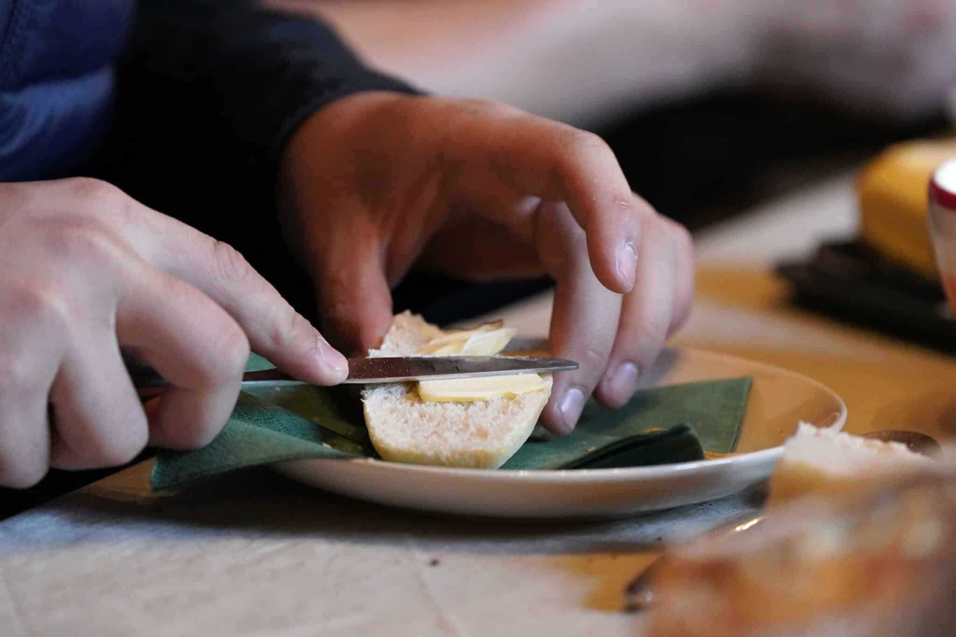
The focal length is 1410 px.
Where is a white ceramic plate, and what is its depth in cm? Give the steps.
Position in the image: (600, 483)
Endpoints: (282, 472), (844, 415)
Size in pixels = √((844 − 282)² + (472 − 415)²) = 565 px
True size ≈ 16.6 cm
Depth = focal length × true size ÷ size in pixels = 1410 × 16.6 ÷ 565 = 41.4 cm
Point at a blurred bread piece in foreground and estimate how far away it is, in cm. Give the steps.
Position in the image: (840, 464)
Endpoints: (774, 470), (937, 462)
Size in pixels = √((937 − 774)² + (470 − 462)²) = 163 px
True size ≈ 4.4 cm
Depth = focal length × true size ÷ size in pixels = 1410 × 4.4 ÷ 163 = 38.1 cm
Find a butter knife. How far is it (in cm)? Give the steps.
Position in the image: (390, 372)
Endpoints: (134, 383), (573, 364)
Size in pixels = √((573 − 134)² + (383 − 364)²) = 439 px
True size ≈ 14.3 cm
Depth = focal length × true size ÷ size in pixels = 1410 × 14.3 ÷ 439 = 45.9 cm
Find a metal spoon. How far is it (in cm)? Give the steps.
Position in the image: (644, 581)
Endpoints: (624, 595), (925, 435)
Size in pixels = √((925 − 624)² + (595 − 435)²) = 341 px
True size ≈ 10.1 cm
Depth = focal length × true size ÷ size in pixels = 1410 × 10.1 ÷ 341 = 41.8 cm
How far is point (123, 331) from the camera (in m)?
0.397
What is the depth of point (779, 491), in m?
0.388
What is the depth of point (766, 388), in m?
0.505
